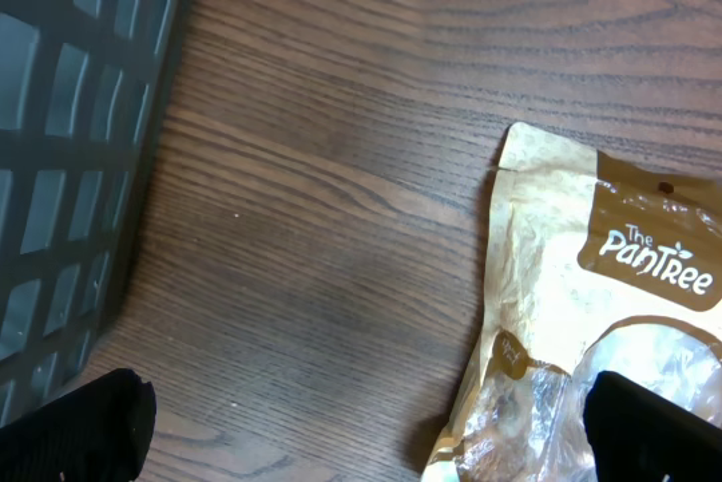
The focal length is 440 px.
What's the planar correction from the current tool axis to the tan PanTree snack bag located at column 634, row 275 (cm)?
right 12.7 cm, then down 2.7 cm
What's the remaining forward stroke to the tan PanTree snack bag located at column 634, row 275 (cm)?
9.8 cm
